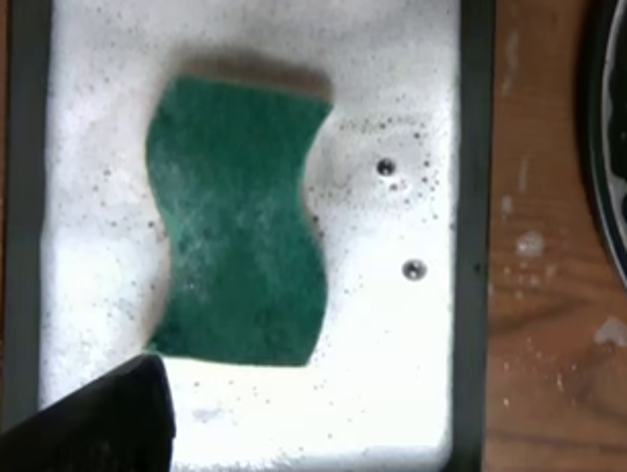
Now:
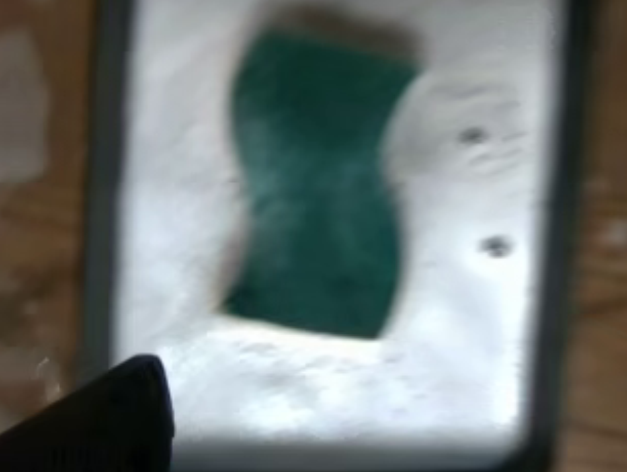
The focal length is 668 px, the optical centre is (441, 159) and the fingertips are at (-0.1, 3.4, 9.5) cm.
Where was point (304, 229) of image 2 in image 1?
[226, 265]
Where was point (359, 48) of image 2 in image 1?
[272, 90]
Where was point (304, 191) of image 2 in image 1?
[224, 229]
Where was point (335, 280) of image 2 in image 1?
[258, 312]
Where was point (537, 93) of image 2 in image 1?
[443, 124]
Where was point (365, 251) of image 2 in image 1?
[287, 282]
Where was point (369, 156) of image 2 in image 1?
[286, 192]
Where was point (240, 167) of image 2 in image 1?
[160, 209]
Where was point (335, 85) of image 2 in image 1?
[250, 125]
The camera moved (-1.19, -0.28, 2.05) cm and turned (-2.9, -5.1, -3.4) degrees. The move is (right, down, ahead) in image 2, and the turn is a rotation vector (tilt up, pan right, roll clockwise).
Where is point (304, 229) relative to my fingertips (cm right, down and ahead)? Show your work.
Match in image 1: (226, 265)
Lens distortion: small
Corrected for the turn = (226, 265) rotated by (2.9, 5.1, 3.4) degrees = (286, 218)
Disparity in x = 286 - 304 = -18 px
Pixels from centre = 286 - 441 = -155 px
Depth = (focal length * move right - pixels from centre * move ahead) / disparity = (668 * (-1.19) - (-155) * 2.05) / (-18) = (-794.92 - (-317.75)) / (-18) = -477.17 / (-18) = 26.5 cm
Right of the camera = (x - centre x) * depth / focal length = (304 - 441) * 26.5 / 668 = -5.4 cm
Down from the camera = (y - centre y) * depth / focal length = (229 - 159) * 26.5 / 668 = 2.8 cm
From the fingertips = (right, down, depth) - fingertips = (-5.4, 2.8, 26.5) - (-0.1, 3.4, 9.5) = (-5.3, -0.6, 17.0) cm
Would the fingertips close on that exact spot? no
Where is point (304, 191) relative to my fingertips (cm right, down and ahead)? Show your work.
Match in image 1: (224, 229)
Lens distortion: small
Corrected for the turn = (224, 229) rotated by (2.9, 5.1, 3.4) degrees = (286, 183)
Disparity in x = 286 - 304 = -18 px
Pixels from centre = 286 - 441 = -155 px
Depth = (focal length * move right - pixels from centre * move ahead) / disparity = (668 * (-1.19) - (-155) * 2.05) / (-18) = (-794.92 - (-317.75)) / (-18) = -477.17 / (-18) = 26.5 cm
Right of the camera = (x - centre x) * depth / focal length = (304 - 441) * 26.5 / 668 = -5.4 cm
Down from the camera = (y - centre y) * depth / focal length = (191 - 159) * 26.5 / 668 = 1.3 cm
From the fingertips = (right, down, depth) - fingertips = (-5.4, 1.3, 26.5) - (-0.1, 3.4, 9.5) = (-5.3, -2.1, 17.0) cm
Would the fingertips close on that exact spot? no
